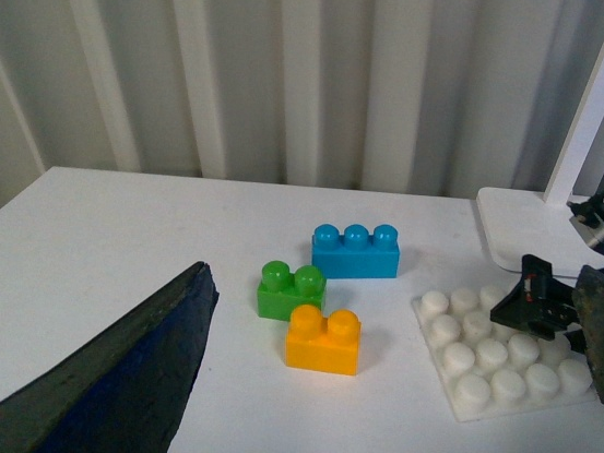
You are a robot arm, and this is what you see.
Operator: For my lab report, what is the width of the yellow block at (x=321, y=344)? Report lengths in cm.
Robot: Approximately 6.1 cm
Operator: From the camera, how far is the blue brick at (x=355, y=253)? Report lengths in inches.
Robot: Approximately 18.7 in
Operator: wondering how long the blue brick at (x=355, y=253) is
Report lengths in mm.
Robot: Approximately 95 mm
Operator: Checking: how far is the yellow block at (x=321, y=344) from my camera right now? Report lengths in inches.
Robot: Approximately 14.8 in
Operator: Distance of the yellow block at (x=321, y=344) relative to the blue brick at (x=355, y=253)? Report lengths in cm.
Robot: Approximately 12.3 cm
